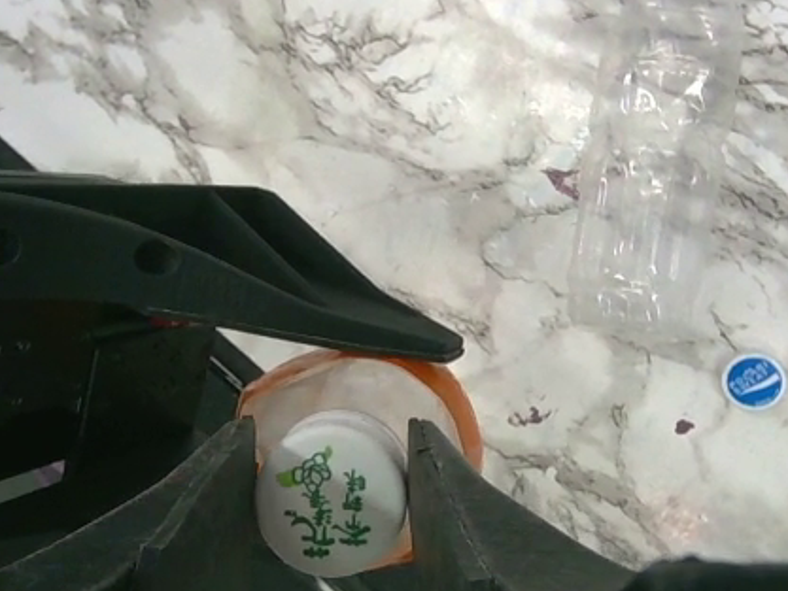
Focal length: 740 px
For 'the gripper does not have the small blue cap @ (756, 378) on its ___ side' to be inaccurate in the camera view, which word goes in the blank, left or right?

right

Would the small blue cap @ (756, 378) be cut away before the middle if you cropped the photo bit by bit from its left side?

no

